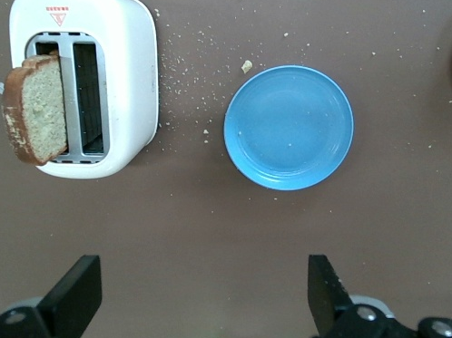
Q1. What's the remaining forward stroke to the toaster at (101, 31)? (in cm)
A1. 22.2 cm along the approach axis.

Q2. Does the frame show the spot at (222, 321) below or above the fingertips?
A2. In the frame, the spot at (222, 321) is below the fingertips.

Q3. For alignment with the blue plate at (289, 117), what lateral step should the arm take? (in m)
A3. It comes to 0.105 m right.

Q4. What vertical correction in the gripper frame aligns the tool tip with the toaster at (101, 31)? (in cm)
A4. Move 14.9 cm up.

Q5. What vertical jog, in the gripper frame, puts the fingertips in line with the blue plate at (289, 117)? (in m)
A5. Go 0.048 m up.

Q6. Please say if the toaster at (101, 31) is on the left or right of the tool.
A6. I'm going with left.

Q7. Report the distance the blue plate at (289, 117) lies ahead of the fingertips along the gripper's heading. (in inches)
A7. 15.4 in forward.

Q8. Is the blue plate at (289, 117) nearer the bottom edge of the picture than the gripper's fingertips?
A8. No.

